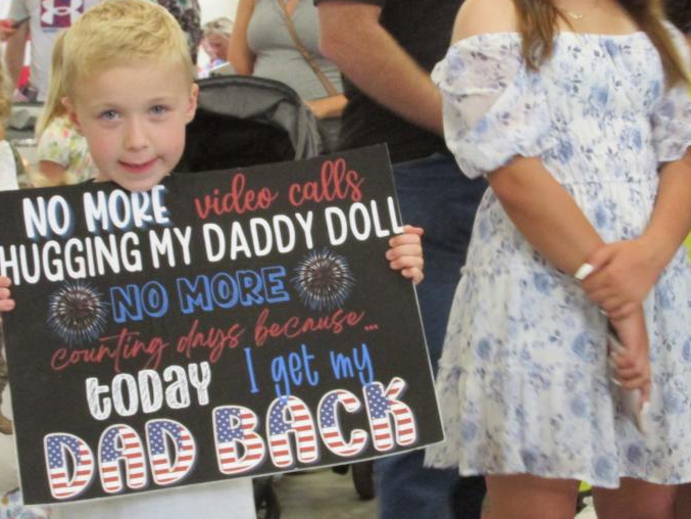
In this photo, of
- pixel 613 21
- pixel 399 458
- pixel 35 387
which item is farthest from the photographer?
pixel 399 458

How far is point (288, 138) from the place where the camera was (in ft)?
9.88

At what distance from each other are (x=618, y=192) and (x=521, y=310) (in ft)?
0.85

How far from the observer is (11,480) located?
2164 mm

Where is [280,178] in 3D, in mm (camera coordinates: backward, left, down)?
(-2016, 99, -123)

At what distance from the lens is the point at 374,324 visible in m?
1.99

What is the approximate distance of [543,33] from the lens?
2166 mm

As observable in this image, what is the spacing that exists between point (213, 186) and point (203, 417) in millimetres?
345

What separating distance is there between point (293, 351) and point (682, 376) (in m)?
0.70

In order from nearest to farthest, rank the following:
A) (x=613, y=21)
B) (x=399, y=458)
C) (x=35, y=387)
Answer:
(x=35, y=387), (x=613, y=21), (x=399, y=458)

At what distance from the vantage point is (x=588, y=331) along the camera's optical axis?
7.22 ft

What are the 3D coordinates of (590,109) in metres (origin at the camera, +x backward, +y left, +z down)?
(-2.20, -0.41, -0.25)

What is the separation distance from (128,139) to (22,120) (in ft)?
12.7

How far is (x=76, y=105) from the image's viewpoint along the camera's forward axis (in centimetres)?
199

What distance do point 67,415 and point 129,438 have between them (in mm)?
95

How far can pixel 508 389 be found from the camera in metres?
2.18

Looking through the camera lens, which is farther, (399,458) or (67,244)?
(399,458)

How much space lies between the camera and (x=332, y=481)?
4.89 metres

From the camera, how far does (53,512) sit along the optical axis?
198 cm

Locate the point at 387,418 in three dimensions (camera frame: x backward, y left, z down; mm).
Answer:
(-1969, -62, 236)

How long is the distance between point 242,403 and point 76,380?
0.80 feet
